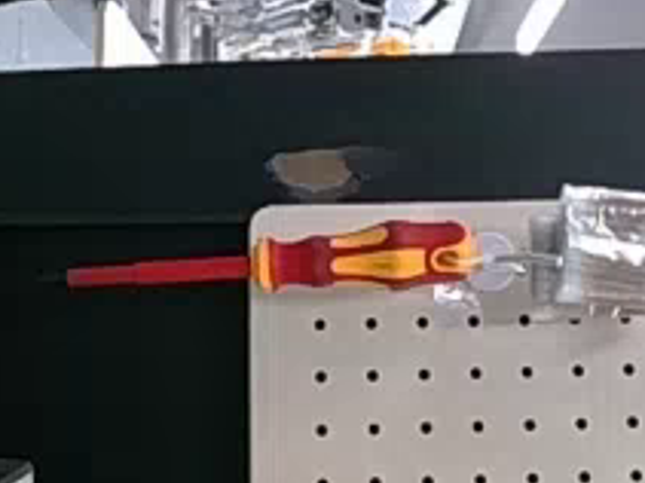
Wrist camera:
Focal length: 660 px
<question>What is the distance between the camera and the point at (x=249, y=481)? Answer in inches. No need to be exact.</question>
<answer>Estimated at 15 inches.</answer>
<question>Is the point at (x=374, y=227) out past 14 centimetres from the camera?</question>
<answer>Yes</answer>
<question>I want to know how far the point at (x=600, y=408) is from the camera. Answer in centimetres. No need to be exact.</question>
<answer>I'd estimate 37 centimetres.</answer>
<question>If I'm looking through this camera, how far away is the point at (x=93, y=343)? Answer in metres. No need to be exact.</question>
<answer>It's about 0.41 metres away.</answer>
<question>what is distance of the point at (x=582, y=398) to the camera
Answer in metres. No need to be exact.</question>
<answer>0.37 metres or so.</answer>
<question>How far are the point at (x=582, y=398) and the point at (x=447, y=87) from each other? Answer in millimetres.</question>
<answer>I'd say 211 millimetres.</answer>
